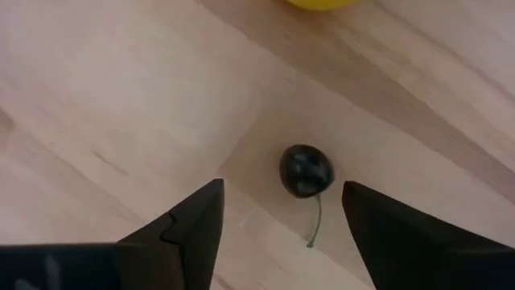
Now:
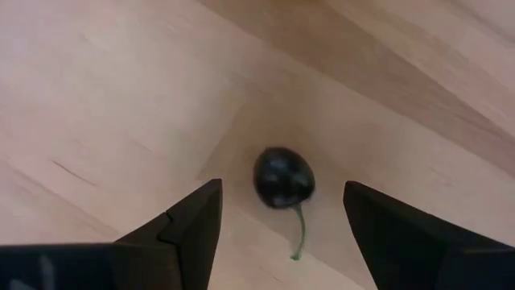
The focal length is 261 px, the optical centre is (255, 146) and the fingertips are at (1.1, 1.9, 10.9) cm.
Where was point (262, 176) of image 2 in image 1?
[288, 167]
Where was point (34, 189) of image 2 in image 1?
[70, 175]
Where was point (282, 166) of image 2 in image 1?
[303, 160]
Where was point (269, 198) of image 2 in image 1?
[294, 188]
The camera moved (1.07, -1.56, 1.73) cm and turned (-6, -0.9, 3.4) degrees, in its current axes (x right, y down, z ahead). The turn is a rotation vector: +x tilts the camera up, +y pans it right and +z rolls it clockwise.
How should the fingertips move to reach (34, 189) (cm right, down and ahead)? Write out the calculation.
Match in image 1: (70, 175)
Lens distortion: small
With the camera's turn undone = (70, 175) rotated by (6, 0.9, -3.4) degrees = (79, 158)
Shift in x = 79 − 34 = 45 px
Pixels from centre = 79 − 255 = -176 px
Depth = (focal length × move right − pixels from centre × move ahead) / shift = (261 × 1.07 − (-176) × 1.73) / 45 = (279.27 − (-304.48)) / 45 = 583.75 / 45 = 13.0 cm
Right of the camera = (x − centre x) × depth / focal length = (34 − 255) × 13.0 / 261 = -11.0 cm
Down from the camera = (y − centre y) × depth / focal length = (189 − 146) × 13.0 / 261 = 2.1 cm
From the fingertips = (right, down, depth) − fingertips = (-11.0, 2.1, 13.0) − (1.1, 1.9, 10.9) = (-12.1, 0.2, 2.1) cm
Between the fingers? no
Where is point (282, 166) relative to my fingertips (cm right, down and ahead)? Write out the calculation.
Match in image 1: (303, 160)
Lens distortion: small
With the camera's turn undone = (303, 160) rotated by (6, 0.9, -3.4) degrees = (307, 130)
Shift in y = 130 − 166 = -36 px
Pixels from centre = 130 − 146 = -16 px
Depth = (focal length × move down − pixels from centre × move ahead) / shift = (261 × (-1.56) − (-16) × 1.73) / (-36) = (-407.16 − (-27.68)) / (-36) = -379.48 / (-36) = 10.5 cm
Right of the camera = (x − centre x) × depth / focal length = (282 − 255) × 10.5 / 261 = 1.1 cm
Down from the camera = (y − centre y) × depth / focal length = (166 − 146) × 10.5 / 261 = 0.8 cm
From the fingertips = (right, down, depth) − fingertips = (1.1, 0.8, 10.5) − (1.1, 1.9, 10.9) = (0.0, -1.1, -0.4) cm
Between the fingers? maybe
